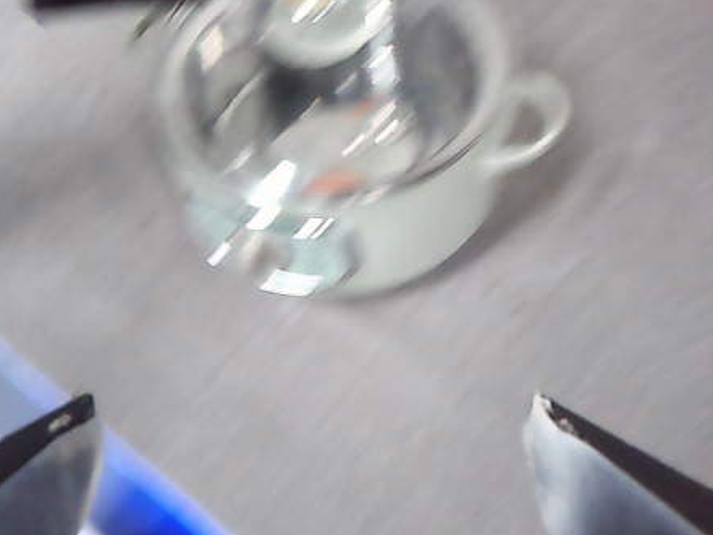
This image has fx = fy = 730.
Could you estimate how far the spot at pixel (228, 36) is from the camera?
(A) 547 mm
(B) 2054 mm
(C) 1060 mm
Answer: (A) 547 mm
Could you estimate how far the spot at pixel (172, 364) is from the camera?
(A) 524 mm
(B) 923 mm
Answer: (A) 524 mm
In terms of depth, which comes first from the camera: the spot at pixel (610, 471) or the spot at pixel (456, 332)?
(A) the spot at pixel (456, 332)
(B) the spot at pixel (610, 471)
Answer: (B) the spot at pixel (610, 471)
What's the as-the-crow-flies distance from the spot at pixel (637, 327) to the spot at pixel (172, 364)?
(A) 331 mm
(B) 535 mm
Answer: (A) 331 mm
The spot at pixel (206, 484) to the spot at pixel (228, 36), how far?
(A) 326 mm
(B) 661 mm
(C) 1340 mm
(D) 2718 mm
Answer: (A) 326 mm
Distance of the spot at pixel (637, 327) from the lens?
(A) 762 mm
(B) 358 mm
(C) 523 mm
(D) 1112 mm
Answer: (C) 523 mm
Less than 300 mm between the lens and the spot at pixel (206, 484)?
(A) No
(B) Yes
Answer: (A) No
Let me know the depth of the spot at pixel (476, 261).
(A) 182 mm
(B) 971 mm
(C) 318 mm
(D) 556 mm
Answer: (D) 556 mm
